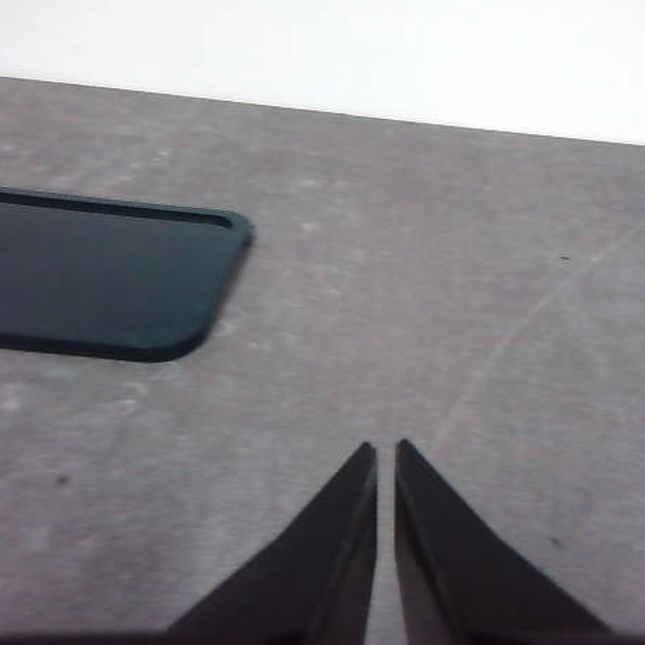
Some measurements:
How far do I shift left or right to line up with the black tray located at (x=64, y=270)? Answer in mm. -> left by 184 millimetres
How far in the gripper's pointing direction does the black tray located at (x=64, y=270) lie beyond the fingertips? Answer in mm. -> 246 millimetres
